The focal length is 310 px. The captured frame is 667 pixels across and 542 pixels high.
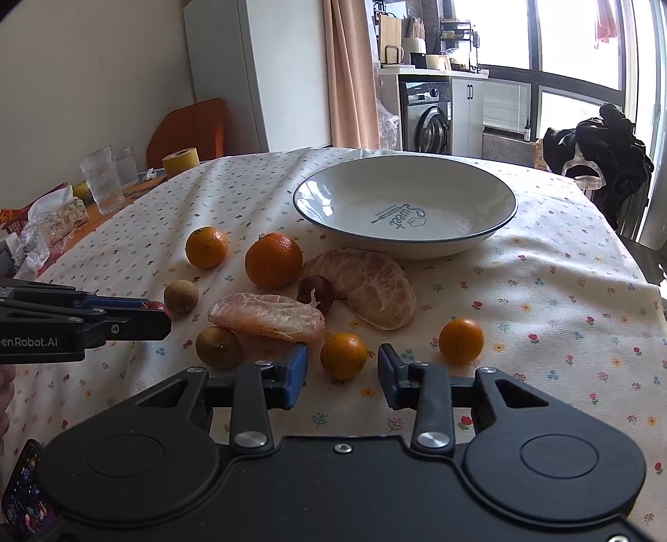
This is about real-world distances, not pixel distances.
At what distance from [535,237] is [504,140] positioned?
2659 mm

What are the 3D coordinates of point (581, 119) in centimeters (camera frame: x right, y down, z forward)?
(201.3, -131.6, 178.1)

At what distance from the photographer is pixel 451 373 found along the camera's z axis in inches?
6.21

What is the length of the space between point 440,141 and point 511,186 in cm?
177.1

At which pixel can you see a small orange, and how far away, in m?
[343, 355], 0.158 m

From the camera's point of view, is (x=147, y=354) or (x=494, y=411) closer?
(x=494, y=411)

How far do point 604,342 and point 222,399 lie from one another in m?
0.226

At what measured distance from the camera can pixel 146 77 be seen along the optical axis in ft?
3.282

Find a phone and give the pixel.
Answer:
[25, 492]

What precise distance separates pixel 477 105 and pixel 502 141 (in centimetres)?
40.6

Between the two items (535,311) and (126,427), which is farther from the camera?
(535,311)

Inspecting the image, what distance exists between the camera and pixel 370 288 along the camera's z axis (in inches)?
8.03

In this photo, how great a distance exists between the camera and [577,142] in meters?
0.820

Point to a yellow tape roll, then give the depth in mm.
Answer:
(180, 161), 564 mm

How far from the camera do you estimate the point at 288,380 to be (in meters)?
0.093

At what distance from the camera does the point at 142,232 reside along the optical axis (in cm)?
36.0

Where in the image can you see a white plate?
[317, 188]

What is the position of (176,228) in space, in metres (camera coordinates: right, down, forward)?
(-0.207, -0.058, 0.347)

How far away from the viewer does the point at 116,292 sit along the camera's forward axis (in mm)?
257

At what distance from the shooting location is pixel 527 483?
38 millimetres

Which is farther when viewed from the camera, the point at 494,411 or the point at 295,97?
the point at 295,97
